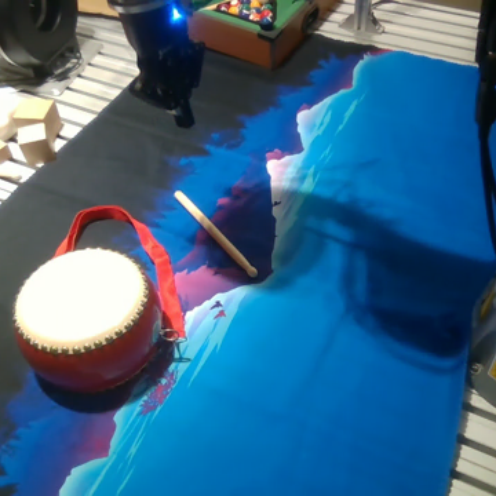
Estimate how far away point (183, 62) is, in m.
0.774
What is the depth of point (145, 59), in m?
0.735
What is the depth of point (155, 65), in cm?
74.3
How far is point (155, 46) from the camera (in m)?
0.720
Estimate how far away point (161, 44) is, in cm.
72.0
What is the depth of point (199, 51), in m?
0.800
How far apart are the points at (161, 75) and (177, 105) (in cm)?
4.9
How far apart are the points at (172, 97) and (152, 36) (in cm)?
9.2
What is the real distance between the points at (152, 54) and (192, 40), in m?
0.079
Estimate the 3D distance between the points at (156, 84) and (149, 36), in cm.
8.4
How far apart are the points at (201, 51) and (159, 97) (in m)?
0.092
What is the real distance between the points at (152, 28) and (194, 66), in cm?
10.7
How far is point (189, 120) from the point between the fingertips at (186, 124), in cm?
0.8
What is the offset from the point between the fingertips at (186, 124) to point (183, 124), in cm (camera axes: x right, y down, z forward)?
-0.2, 0.3, -1.4
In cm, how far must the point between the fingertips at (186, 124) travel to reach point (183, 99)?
3.7
